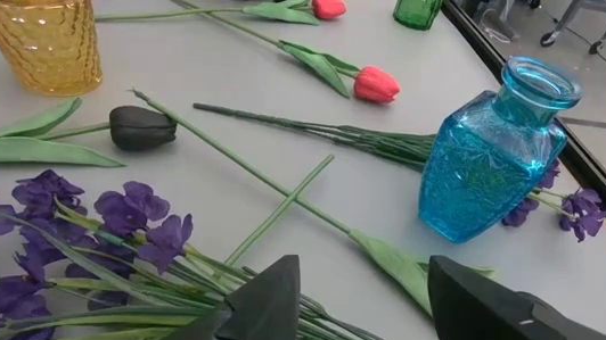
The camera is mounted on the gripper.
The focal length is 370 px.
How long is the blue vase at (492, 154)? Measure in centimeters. 12.8 cm
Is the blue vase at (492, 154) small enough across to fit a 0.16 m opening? yes
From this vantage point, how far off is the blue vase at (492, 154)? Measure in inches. 8.4 in
